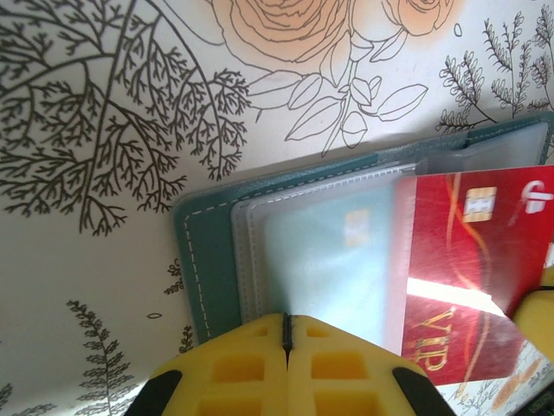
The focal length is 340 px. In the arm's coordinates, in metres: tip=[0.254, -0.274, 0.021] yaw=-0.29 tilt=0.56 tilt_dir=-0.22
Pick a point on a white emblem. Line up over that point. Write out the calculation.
White emblem: pixel (537, 198)
Spot straight below the gripper: (270, 313)
Error right in the image ≈ 0.075 m
Error up in the image ≈ 0.031 m
Image right, in the arm's axes = (cos(yaw), sin(yaw)) = (cos(-0.29), sin(-0.29)) = (0.958, -0.286)
Image up, in the arm's axes = (-sin(yaw), cos(yaw)) = (0.286, 0.958)
Move = error right × image right + error up × image up = 0.075 × (0.958, -0.286) + 0.031 × (0.286, 0.958) = (0.081, 0.008) m
Goal = tip + move = (0.254, -0.274) + (0.081, 0.008) = (0.335, -0.266) m
Length of the move = √(0.081² + 0.008²) = 0.081 m
Lined up before the move (within 0.02 m)? 0.081 ≥ 0.02, so no
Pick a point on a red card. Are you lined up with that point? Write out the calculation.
Red card: pixel (474, 260)
Spot straight below the gripper: (270, 313)
Error right in the image ≈ 0.061 m
Error up in the image ≈ 0.011 m
Image right, in the arm's axes = (cos(yaw), sin(yaw)) = (cos(-0.29), sin(-0.29)) = (0.958, -0.286)
Image up, in the arm's axes = (-sin(yaw), cos(yaw)) = (0.286, 0.958)
Move = error right × image right + error up × image up = 0.061 × (0.958, -0.286) + 0.011 × (0.286, 0.958) = (0.062, -0.007) m
Goal = tip + move = (0.254, -0.274) + (0.062, -0.007) = (0.316, -0.281) m
Length of the move = √(0.062² + (-0.007)²) = 0.062 m
Lined up (within 0.02 m)? 0.062 ≥ 0.02, so no
